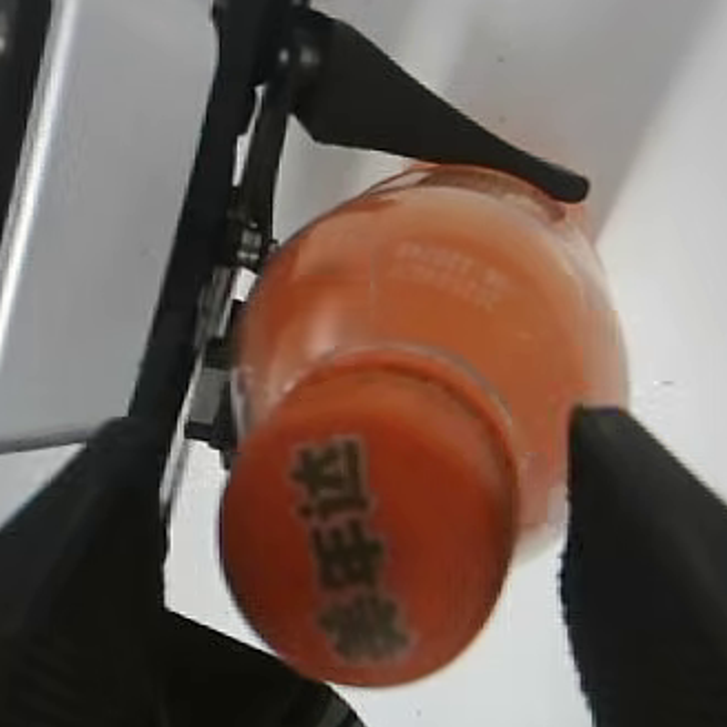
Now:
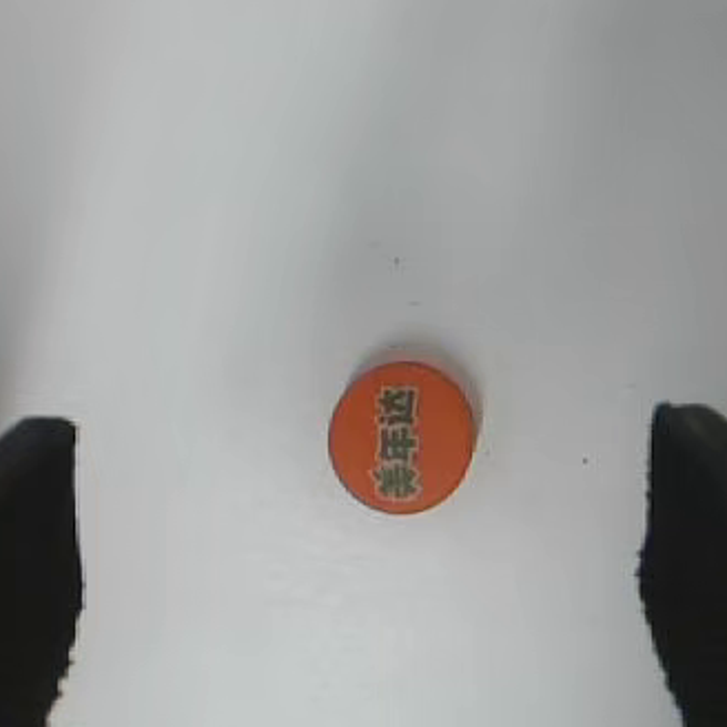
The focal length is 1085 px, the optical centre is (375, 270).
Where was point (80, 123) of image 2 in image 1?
out of view
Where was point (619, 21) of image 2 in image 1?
out of view
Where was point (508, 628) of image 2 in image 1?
out of view
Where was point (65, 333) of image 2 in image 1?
[726, 87]
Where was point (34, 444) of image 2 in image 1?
on the gripper
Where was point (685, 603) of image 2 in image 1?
on the gripper
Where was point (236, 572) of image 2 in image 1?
out of view
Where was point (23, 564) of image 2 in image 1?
on the gripper
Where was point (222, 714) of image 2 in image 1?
out of view
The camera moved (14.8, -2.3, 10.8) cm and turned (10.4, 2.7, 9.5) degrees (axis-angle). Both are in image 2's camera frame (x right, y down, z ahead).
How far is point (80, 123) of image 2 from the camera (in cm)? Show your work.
Same point in image 1: out of view, so can't triangulate
Estimated depth: about 22.7 cm
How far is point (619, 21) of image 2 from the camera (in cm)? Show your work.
Same point in image 1: out of view, so can't triangulate
Estimated depth: about 21.5 cm
